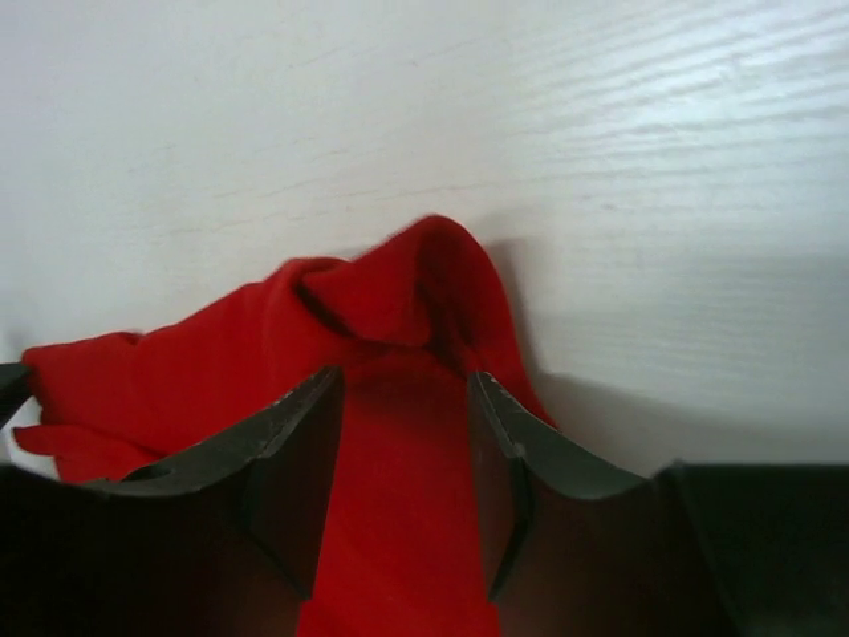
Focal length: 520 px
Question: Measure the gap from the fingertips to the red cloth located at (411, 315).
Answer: Around 26 millimetres to the red cloth located at (411, 315).

